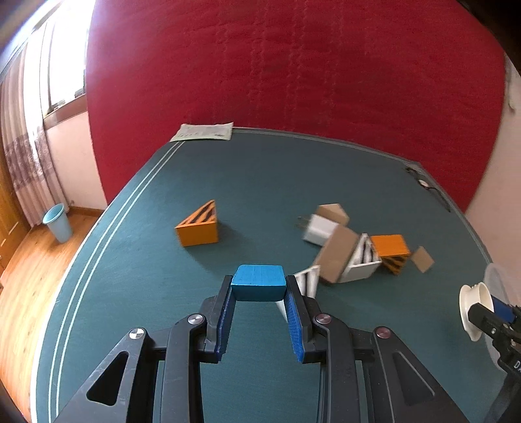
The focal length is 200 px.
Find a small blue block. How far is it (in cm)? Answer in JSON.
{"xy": [254, 282], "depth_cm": 10.1}
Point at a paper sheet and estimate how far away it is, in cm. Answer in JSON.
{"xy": [187, 132], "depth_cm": 43.8}
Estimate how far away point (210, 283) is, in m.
0.173
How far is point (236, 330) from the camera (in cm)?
14.4
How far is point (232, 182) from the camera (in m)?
0.295
